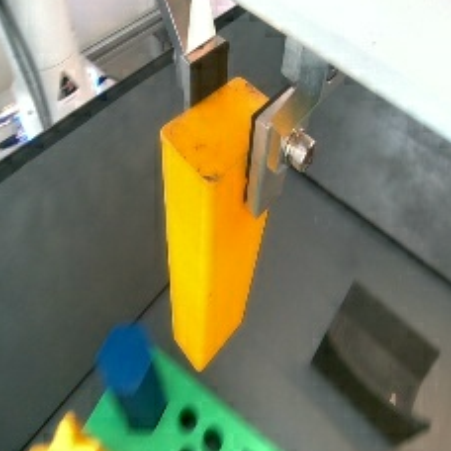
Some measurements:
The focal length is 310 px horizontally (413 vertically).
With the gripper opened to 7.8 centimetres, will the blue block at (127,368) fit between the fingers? yes
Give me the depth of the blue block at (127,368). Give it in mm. 265 millimetres
